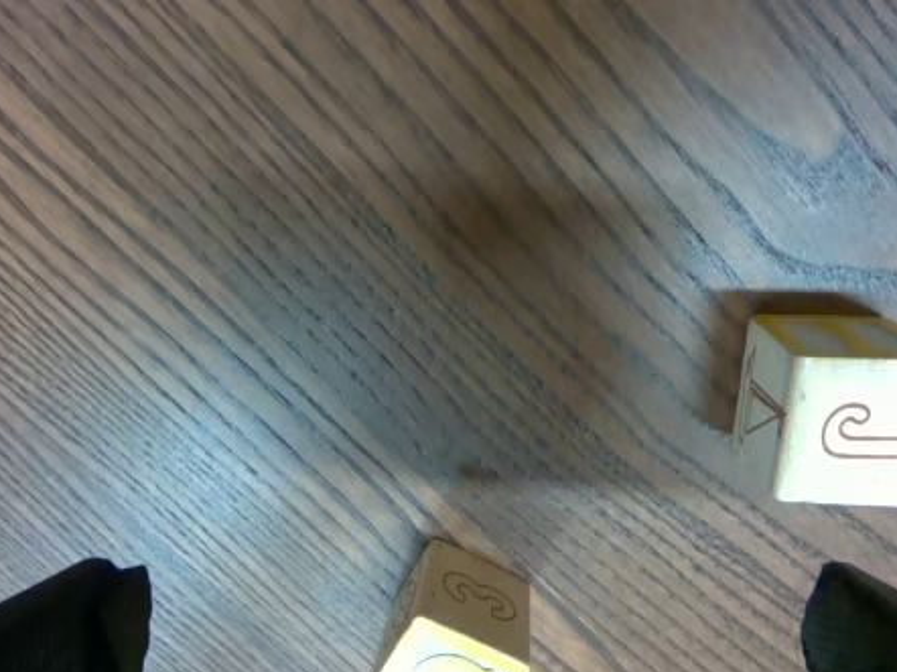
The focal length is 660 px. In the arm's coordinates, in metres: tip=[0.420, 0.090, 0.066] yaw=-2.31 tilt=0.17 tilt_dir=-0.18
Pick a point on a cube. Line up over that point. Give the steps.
Cube: pixel (851, 384)
Spot straight below the gripper: (474, 412)
Gap right in the image: about 0.072 m
Gap up in the image: about 0.021 m
Image right, in the arm's axes = (cos(yaw), sin(yaw)) = (cos(-2.31), sin(-2.31)) = (-0.674, -0.739)
Image up, in the arm's axes = (-sin(yaw), cos(yaw)) = (0.739, -0.674)
Move = gap right * image right + gap up * image up = 0.072 * (-0.674, -0.739) + 0.021 * (0.739, -0.674) = (-0.033, -0.067) m
Target = tip + move = (0.420, 0.090) + (-0.033, -0.067) = (0.387, 0.023) m
Distance to move = sqrt((-0.033)^2 + (-0.067)^2) = 0.075 m
Lined up before moving (within 0.02 m)? 0.075 >= 0.02, so no
